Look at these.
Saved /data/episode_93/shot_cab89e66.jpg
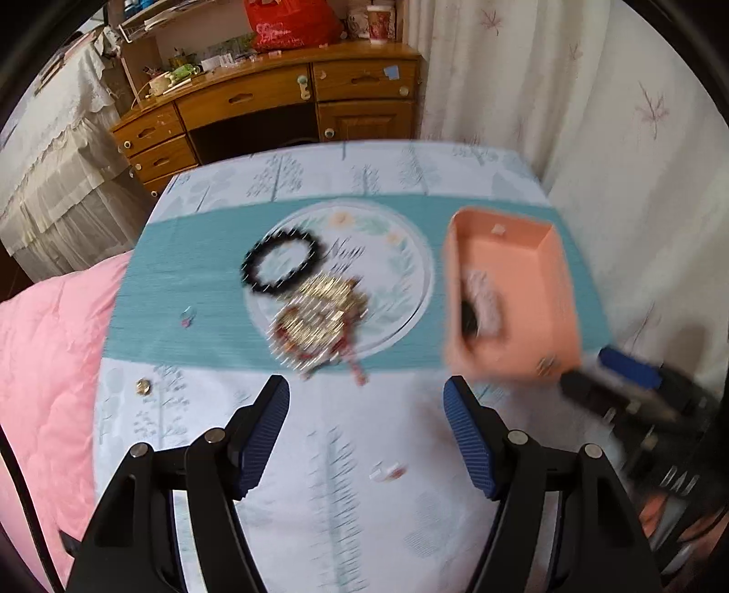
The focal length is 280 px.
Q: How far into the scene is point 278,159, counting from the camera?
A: Roughly 16 inches.
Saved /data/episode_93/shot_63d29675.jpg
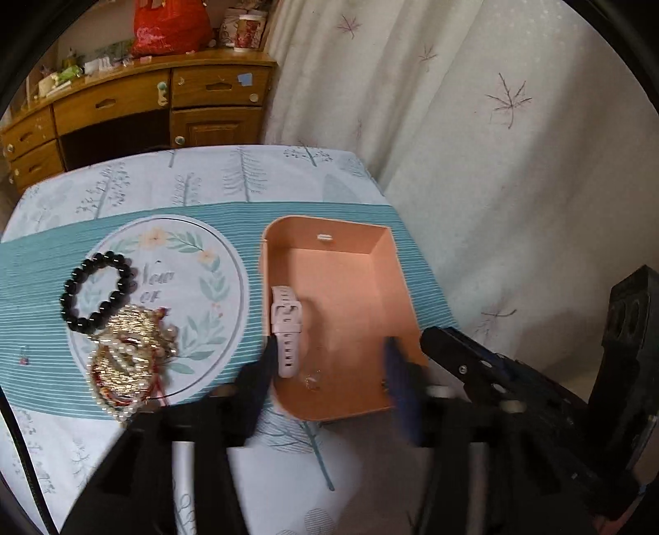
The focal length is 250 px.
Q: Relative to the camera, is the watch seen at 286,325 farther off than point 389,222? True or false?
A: false
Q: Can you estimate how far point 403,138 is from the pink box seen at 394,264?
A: Estimated: 12 inches.
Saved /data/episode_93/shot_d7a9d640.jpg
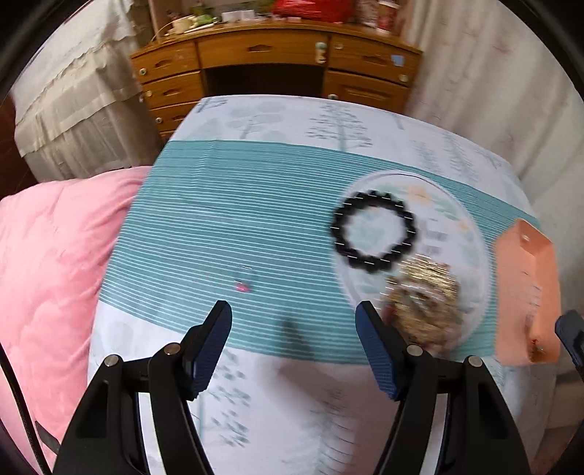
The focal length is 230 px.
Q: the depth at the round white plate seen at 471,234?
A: Maybe 8 inches.
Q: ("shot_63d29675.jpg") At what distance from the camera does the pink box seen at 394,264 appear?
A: Roughly 10 inches from the viewpoint.
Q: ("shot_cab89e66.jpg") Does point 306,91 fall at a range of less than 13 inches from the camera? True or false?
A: false
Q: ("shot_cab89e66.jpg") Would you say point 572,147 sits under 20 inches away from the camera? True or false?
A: true
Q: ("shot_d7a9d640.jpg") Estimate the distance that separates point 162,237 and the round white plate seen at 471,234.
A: Roughly 14 inches in a straight line.
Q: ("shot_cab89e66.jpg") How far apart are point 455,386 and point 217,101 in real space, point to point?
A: 42 inches or so.
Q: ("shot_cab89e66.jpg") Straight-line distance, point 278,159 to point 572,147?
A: That's roughly 18 inches.
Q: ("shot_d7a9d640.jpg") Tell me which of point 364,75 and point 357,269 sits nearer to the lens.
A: Point 357,269 is the nearer one.
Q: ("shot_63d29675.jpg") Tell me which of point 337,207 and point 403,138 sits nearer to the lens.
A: Pretty sure it's point 337,207.
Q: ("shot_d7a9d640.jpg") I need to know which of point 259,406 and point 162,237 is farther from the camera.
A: That would be point 162,237.
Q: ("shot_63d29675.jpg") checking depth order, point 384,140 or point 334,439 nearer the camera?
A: Point 334,439 is closest.
